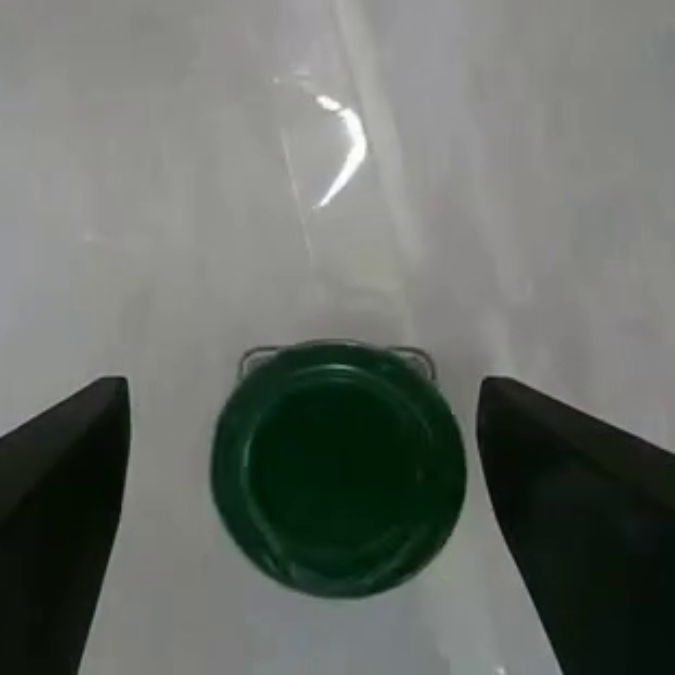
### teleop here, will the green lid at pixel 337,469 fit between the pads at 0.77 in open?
no

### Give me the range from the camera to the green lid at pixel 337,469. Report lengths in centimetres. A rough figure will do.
12 cm

